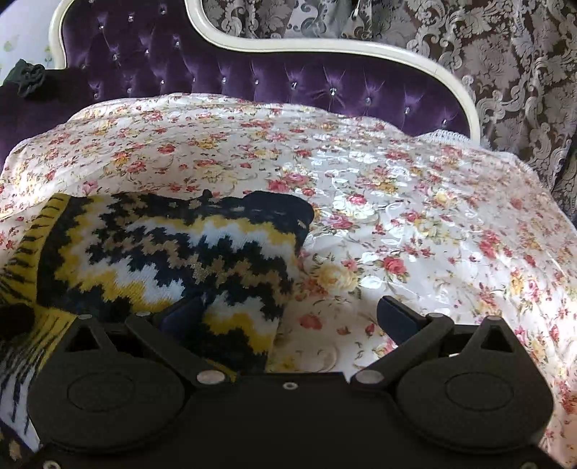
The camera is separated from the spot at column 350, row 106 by 59.5 centimeters.
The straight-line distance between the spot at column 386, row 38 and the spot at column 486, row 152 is 39.9 centimeters.
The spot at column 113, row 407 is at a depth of 3.9 centimeters.
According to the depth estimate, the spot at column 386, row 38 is 50.8 centimeters from the camera.
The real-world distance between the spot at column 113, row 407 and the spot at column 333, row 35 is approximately 74.8 centimeters.
